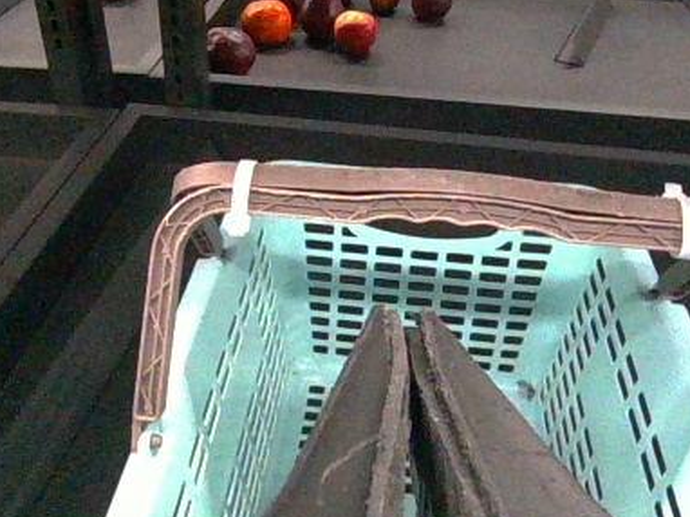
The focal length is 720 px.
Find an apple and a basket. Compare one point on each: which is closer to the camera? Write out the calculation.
Apple: pixel (358, 26), depth ~ 117.8 cm
Basket: pixel (598, 360), depth ~ 48.3 cm
Comparison: 48.3 < 117.8
Closer to the camera: basket
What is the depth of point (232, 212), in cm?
33.0
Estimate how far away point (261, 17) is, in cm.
121.9
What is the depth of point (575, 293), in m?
0.538
